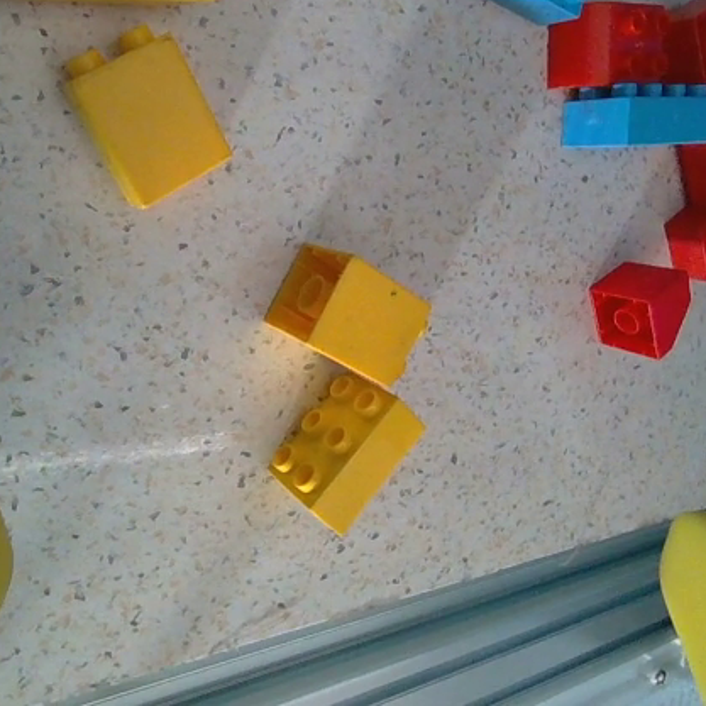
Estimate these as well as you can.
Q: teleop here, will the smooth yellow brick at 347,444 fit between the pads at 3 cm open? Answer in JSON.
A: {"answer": false}
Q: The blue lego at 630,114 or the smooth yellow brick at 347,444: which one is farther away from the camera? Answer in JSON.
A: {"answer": "blue lego"}
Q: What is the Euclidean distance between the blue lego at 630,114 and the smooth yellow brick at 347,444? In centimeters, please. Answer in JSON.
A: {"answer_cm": 16.8}
